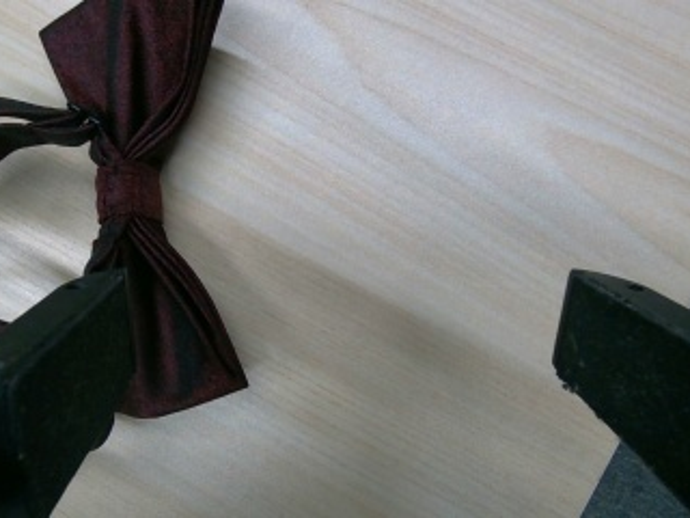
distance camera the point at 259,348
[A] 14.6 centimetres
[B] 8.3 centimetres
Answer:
A
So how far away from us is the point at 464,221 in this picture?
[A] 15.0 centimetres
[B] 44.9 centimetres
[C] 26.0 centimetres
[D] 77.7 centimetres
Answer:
A
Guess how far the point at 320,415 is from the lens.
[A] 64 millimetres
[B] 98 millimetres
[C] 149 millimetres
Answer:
C
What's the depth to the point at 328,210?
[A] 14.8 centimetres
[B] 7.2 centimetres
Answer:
A
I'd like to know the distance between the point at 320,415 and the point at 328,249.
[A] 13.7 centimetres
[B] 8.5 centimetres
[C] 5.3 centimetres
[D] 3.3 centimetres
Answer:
C
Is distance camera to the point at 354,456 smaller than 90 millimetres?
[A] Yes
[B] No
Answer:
B
